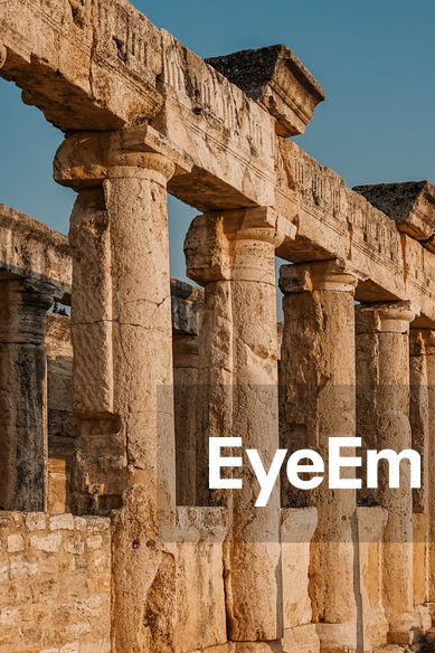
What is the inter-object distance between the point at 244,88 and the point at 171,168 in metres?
2.00

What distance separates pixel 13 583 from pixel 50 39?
311cm

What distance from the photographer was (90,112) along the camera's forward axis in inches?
289

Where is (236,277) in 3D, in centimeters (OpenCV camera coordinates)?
(16, -39, 925)

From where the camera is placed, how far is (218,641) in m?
8.35

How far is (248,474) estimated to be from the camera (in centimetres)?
892

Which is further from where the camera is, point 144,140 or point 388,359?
point 388,359

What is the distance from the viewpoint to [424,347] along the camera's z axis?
14.1m

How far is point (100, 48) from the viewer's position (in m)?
7.18

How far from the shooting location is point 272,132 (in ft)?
31.6

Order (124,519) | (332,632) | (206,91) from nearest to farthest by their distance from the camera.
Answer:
(124,519), (206,91), (332,632)

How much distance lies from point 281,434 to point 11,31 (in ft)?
18.6

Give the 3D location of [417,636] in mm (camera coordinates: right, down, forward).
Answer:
(2227, 3451, 11950)

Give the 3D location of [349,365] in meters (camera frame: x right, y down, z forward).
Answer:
(1.30, 0.38, 10.86)

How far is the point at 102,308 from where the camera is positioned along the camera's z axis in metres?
7.41

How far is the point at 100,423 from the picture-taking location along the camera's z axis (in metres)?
7.38

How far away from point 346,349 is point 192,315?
4351 mm

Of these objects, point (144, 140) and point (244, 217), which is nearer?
point (144, 140)

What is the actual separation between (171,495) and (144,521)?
0.40 meters

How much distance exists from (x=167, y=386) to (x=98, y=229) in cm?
113

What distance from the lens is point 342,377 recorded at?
10.7 meters

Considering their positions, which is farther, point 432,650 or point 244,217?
point 432,650

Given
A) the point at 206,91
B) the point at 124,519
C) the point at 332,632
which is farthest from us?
the point at 332,632
